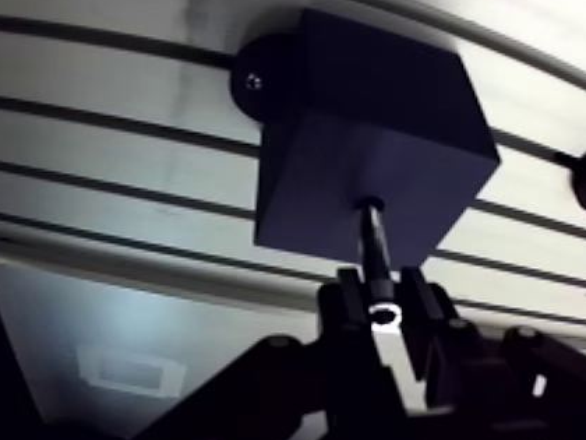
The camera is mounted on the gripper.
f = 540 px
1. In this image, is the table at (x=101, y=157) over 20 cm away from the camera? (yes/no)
yes
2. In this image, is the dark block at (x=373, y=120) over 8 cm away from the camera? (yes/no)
yes
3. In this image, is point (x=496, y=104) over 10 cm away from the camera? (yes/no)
yes
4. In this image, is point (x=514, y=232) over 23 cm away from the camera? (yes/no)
yes
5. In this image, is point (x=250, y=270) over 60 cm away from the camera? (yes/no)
no
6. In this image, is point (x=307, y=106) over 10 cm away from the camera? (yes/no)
yes
